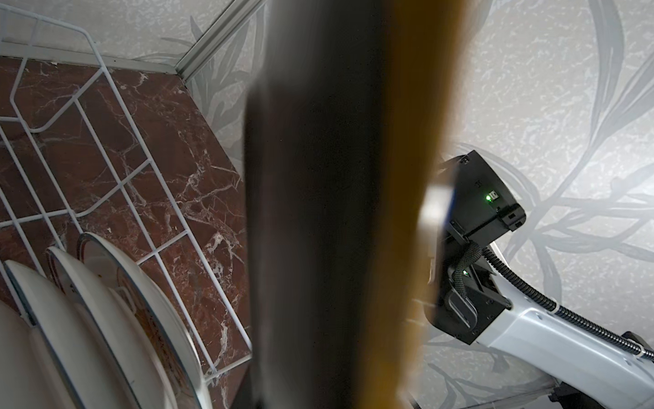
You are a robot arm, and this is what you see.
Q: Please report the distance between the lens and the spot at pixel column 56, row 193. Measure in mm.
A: 321 millimeters
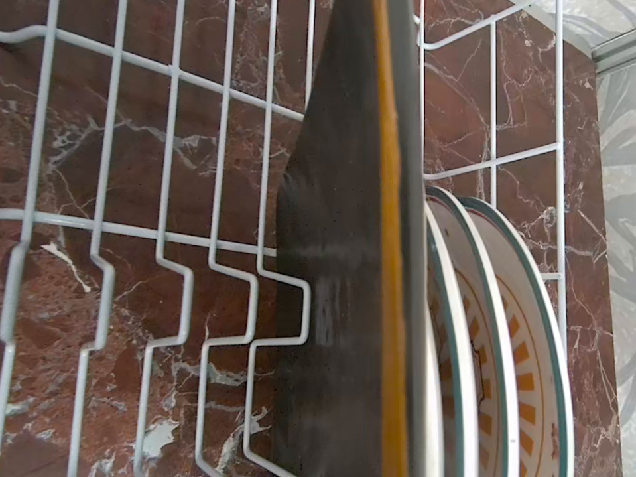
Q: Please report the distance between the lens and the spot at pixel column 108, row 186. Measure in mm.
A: 252 millimeters
